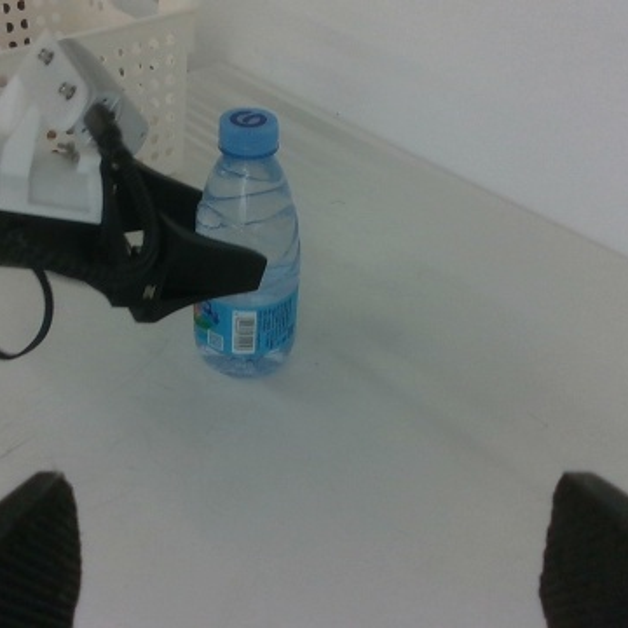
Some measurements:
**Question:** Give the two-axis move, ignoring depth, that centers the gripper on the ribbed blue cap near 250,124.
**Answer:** 2.1 cm left and 2.1 cm up

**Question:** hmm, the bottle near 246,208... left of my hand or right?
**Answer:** left

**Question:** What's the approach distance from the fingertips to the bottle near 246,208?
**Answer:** 31.7 cm

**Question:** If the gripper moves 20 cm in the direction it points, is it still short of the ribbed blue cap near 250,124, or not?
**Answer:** yep

